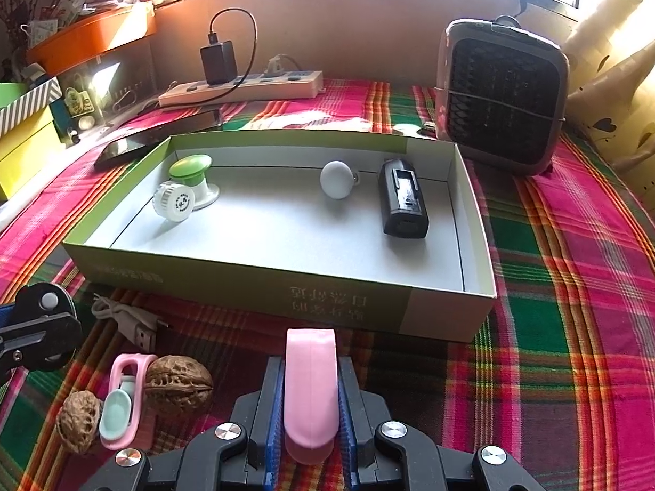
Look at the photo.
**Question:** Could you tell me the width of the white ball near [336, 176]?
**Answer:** 2.4 centimeters

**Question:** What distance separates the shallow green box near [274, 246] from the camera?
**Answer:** 19.6 centimeters

